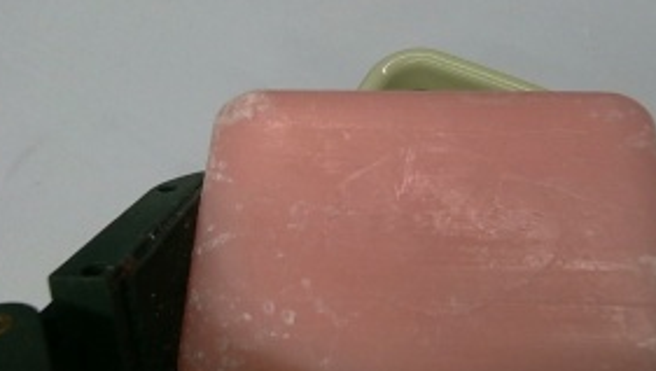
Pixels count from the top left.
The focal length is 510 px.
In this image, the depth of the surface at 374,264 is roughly 7.1 cm.
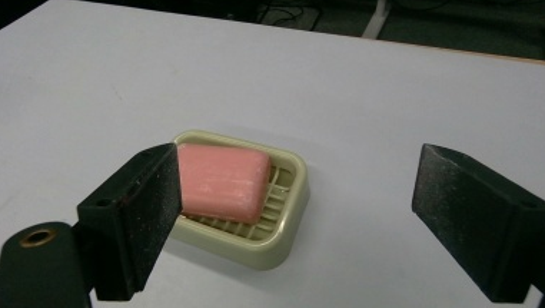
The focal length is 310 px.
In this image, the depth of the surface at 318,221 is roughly 24.1 cm.
